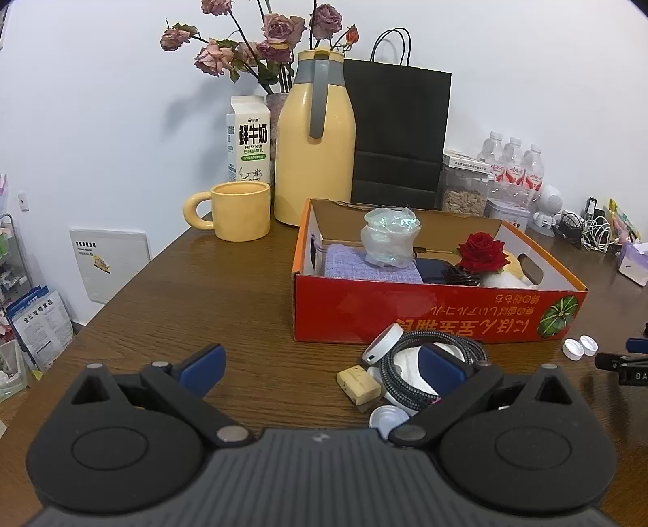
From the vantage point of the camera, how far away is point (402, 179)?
0.602 meters

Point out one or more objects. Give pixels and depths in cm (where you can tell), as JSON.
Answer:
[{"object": "yellow mug", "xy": [239, 210], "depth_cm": 43.7}, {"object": "purple cloth", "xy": [357, 263], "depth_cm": 31.1}, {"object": "open red cardboard box", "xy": [405, 312], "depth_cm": 25.1}, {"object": "coiled braided cable", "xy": [405, 373]}, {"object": "cork", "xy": [359, 383], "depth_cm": 21.6}]

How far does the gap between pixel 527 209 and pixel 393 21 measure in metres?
0.584

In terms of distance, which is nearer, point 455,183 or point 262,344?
point 262,344

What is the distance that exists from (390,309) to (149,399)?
204mm

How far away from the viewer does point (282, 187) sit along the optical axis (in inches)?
19.98

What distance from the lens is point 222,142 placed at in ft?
2.336

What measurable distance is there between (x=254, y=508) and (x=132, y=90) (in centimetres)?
99.4

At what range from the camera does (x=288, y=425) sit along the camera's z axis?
0.638 ft

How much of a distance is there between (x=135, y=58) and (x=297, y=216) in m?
0.734

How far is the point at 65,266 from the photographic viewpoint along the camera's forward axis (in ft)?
3.197

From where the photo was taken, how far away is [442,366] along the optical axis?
0.113 meters

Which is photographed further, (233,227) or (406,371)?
(233,227)

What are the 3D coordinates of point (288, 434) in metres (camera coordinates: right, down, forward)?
(-0.007, 0.036, 0.059)

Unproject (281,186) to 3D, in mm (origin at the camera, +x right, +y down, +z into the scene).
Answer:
(-70, -147, 509)

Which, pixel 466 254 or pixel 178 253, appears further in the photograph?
pixel 178 253

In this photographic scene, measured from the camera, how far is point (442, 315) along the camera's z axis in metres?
0.252

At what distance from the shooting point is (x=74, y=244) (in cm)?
90.3
